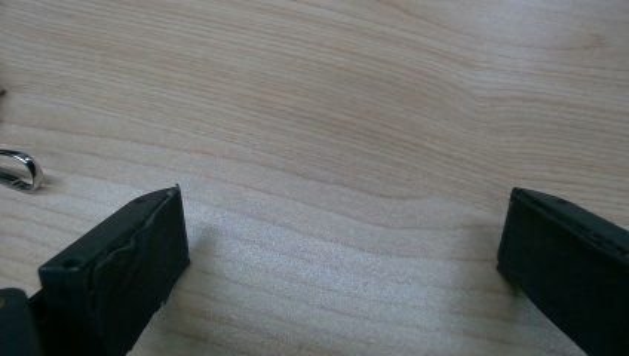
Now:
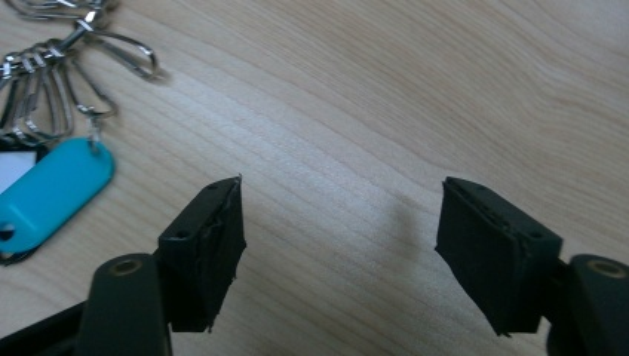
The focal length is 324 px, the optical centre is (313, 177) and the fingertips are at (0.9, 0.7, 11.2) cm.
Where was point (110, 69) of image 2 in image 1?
out of view
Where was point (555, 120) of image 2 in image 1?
[501, 118]
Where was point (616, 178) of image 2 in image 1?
[590, 158]
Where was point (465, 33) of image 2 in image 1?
[377, 62]
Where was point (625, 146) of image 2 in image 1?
[581, 124]
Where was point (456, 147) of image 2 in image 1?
[408, 172]
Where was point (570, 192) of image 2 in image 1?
[551, 185]
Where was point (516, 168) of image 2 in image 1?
[483, 176]
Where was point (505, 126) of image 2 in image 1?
[452, 137]
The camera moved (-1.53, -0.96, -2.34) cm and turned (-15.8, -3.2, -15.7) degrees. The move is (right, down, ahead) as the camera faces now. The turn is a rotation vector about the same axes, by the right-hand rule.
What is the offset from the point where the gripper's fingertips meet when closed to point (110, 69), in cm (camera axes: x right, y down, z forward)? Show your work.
Same point in image 1: out of view, so can't triangulate
Estimated depth ≈ 12.8 cm
Right of the camera = (x - centre x) * depth / focal length = (110 - 313) * 12.8 / 324 = -8.0 cm
Down from the camera = (y - centre y) * depth / focal length = (69 - 177) * 12.8 / 324 = -4.3 cm
Offset = (right, down, depth) - fingertips = (-8.0, -4.3, 12.8) - (0.9, 0.7, 11.2) = (-8.9, -5.0, 1.6) cm
Would closing now pinch that exact spot? no
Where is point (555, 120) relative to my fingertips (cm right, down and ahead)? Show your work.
Same point in image 1: (501, 118)
Lens distortion: small
Corrected for the turn = (501, 118) rotated by (15.8, 3.2, 15.7) degrees = (564, 80)
Disparity in y = 80 - 120 = -40 px
Pixels from centre = 80 - 177 = -97 px
Depth = (focal length * move down - pixels from centre * move ahead) / disparity = (324 * (-0.96) - (-97) * (-2.34)) / (-40) = (-311.04 - 226.98) / (-40) = -538.02 / (-40) = 13.5 cm
Right of the camera = (x - centre x) * depth / focal length = (555 - 313) * 13.5 / 324 = 10.1 cm
Down from the camera = (y - centre y) * depth / focal length = (120 - 177) * 13.5 / 324 = -2.4 cm
Offset = (right, down, depth) - fingertips = (10.1, -2.4, 13.5) - (0.9, 0.7, 11.2) = (9.2, -3.1, 2.3) cm
Would closing now pinch that exact spot? no
